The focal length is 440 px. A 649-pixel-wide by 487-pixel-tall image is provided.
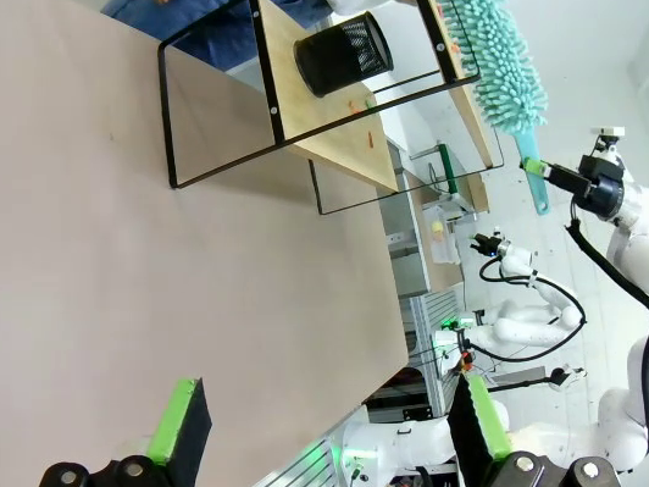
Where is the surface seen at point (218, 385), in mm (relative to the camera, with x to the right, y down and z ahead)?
(-125, 168, 498)

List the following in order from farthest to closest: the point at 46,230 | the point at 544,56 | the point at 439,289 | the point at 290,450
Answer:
the point at 544,56, the point at 439,289, the point at 290,450, the point at 46,230

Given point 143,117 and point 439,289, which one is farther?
point 439,289

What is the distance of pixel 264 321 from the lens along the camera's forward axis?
61.4 cm

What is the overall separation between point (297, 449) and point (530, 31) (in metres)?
3.249

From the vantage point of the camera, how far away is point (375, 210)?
1.174 m

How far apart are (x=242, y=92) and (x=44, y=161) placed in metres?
0.406

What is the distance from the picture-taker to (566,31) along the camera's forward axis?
271.7cm

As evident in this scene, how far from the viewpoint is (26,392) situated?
11.16 inches

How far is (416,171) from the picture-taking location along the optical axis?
2433mm

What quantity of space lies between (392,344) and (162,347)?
29.09 inches

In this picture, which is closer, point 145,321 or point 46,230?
point 46,230

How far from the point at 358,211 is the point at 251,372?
1.900ft

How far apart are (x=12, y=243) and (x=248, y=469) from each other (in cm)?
38.5

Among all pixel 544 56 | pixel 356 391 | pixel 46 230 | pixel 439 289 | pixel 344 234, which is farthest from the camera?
pixel 544 56

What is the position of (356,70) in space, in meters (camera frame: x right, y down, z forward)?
(0.040, -0.210, 0.508)

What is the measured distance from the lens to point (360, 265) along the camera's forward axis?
98.9cm

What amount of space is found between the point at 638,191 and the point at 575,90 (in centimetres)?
345.0

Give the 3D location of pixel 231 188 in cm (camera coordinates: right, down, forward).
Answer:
(-13.2, -7.8, 61.5)

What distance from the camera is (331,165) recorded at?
0.556m

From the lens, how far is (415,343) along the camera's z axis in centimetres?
215.0

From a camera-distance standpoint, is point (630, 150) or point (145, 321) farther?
point (630, 150)

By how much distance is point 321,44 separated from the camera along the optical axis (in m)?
0.508
